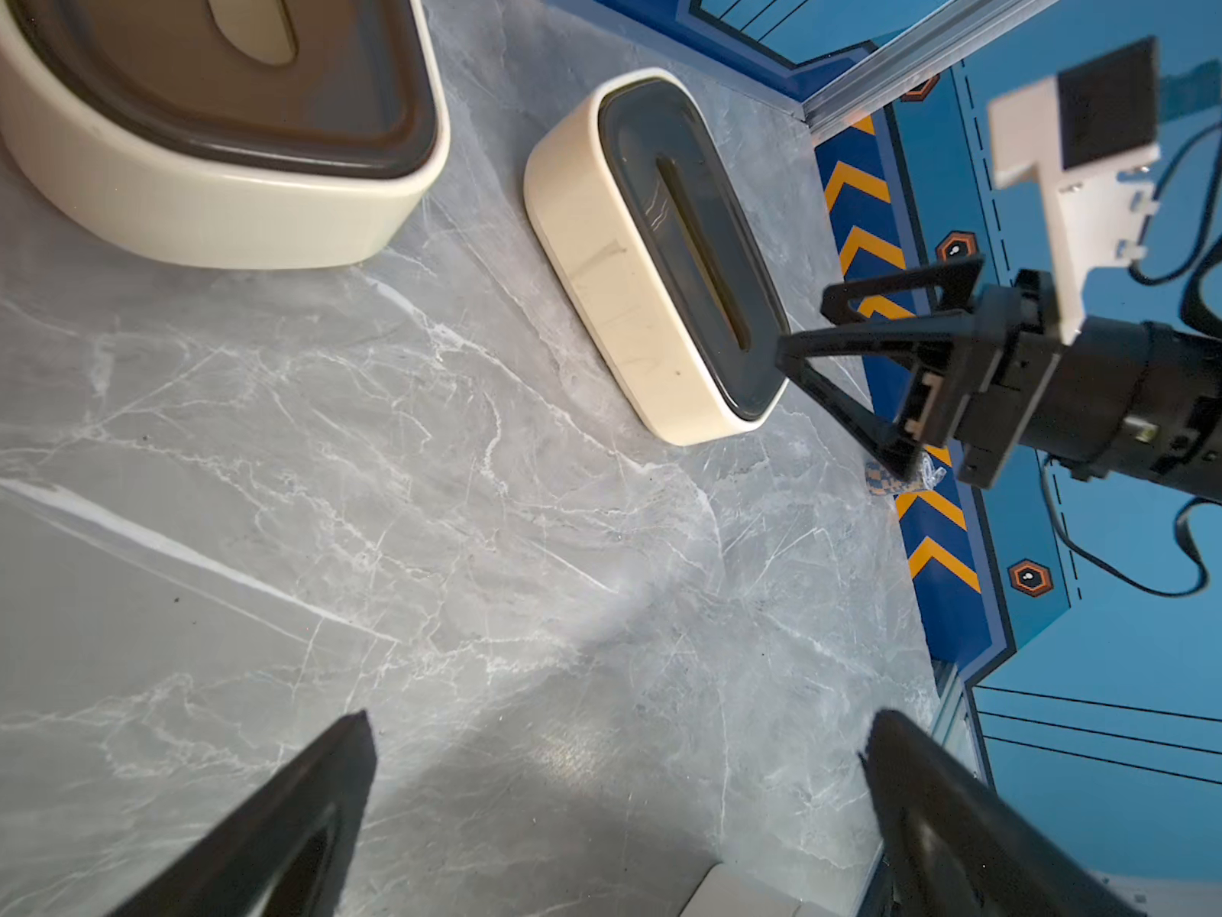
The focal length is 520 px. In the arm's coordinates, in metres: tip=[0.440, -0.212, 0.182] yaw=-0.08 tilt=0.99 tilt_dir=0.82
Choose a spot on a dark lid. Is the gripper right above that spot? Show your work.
Dark lid: at (276, 84)
Spot straight below the gripper: (350, 659)
Gap right in the image ≈ -0.061 m
Gap up in the image ≈ 0.168 m
Image right, in the arm's axes = (cos(yaw), sin(yaw)) = (cos(-0.08), sin(-0.08)) = (0.997, -0.080)
Image up, in the arm's axes = (-sin(yaw), cos(yaw)) = (0.080, 0.997)
Move = gap right · image right + gap up · image up = -0.061 · (0.997, -0.080) + 0.168 · (0.080, 0.997) = (-0.047, 0.172) m
Goal = tip + move = (0.440, -0.212) + (-0.047, 0.172) = (0.393, -0.040) m
Distance to move = √((-0.047)² + 0.172²) = 0.178 m
Lined up (within 0.02 m)? 0.178 ≥ 0.02, so no
